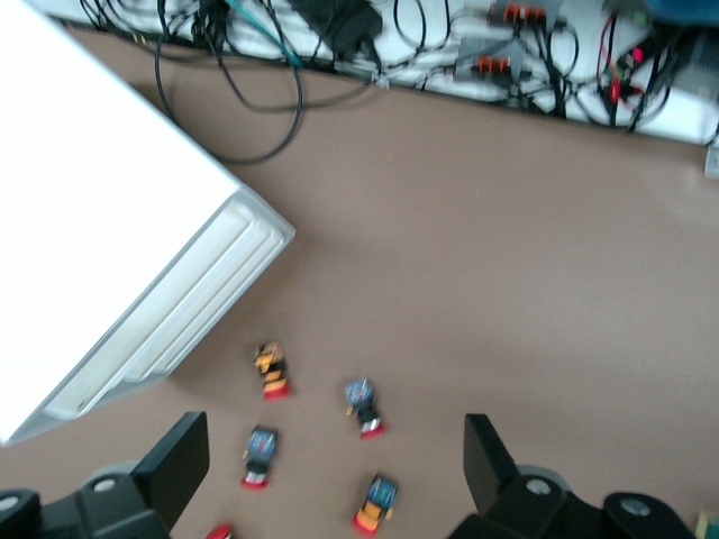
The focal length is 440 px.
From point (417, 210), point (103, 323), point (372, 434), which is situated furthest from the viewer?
point (417, 210)

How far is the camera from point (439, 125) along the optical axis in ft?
2.12

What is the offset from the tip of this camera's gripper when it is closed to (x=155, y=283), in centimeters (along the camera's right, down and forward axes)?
(-15.8, -5.5, 18.8)

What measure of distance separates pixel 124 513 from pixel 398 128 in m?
0.62

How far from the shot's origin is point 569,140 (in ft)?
2.12

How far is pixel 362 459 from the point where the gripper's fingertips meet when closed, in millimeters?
504

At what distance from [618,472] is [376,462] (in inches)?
13.74

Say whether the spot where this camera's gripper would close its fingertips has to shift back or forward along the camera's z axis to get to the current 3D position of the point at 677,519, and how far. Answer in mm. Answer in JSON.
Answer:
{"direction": "back", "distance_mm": 71}

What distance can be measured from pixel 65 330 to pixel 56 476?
42.9 cm

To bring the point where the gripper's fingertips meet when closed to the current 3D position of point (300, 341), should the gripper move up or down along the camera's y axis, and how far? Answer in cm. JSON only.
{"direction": "down", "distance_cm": 3.6}

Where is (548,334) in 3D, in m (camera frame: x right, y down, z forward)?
(0.271, 0.087, 0.633)

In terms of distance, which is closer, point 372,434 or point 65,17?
point 372,434

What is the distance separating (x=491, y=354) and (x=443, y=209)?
22.3 centimetres

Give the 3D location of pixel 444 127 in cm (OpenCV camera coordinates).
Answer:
(12.1, -21.9, 64.7)

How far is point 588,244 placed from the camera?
0.64m

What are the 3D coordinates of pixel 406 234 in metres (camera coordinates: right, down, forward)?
(0.063, -0.059, 0.640)

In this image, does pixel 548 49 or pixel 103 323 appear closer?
pixel 103 323

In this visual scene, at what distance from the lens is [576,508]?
0.339ft

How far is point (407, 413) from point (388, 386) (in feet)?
0.16

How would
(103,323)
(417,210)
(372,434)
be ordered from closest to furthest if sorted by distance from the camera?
(103,323), (372,434), (417,210)

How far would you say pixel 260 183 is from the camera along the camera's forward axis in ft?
2.12

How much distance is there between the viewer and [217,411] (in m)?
0.63

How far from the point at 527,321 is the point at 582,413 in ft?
0.51

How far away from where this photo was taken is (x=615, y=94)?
0.64m

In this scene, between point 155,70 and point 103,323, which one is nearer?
point 103,323

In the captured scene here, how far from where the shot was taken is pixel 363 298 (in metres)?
0.64

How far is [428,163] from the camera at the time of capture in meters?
0.65
